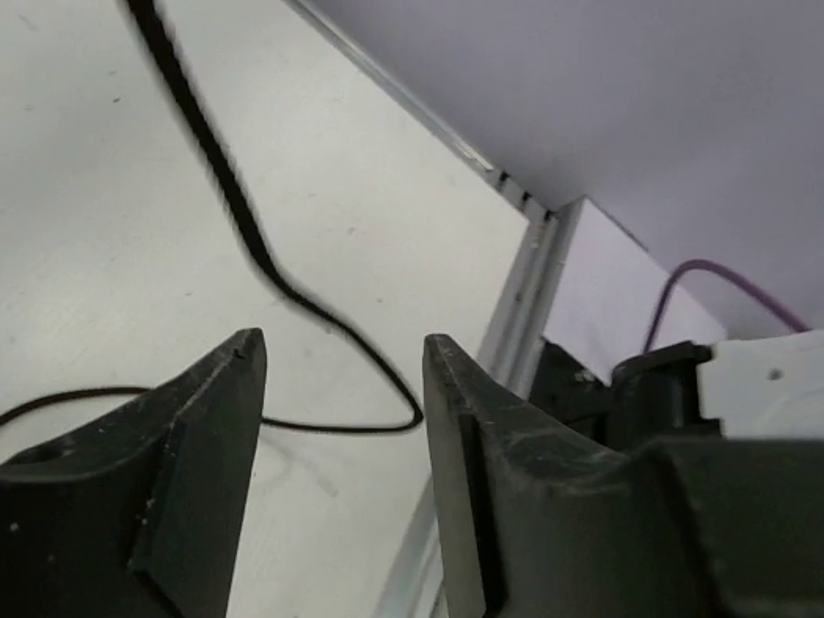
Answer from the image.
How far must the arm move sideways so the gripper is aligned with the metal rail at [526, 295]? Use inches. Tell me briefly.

6 inches to the right, more or less.

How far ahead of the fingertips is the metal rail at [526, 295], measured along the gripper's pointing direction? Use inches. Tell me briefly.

Close to 10 inches.

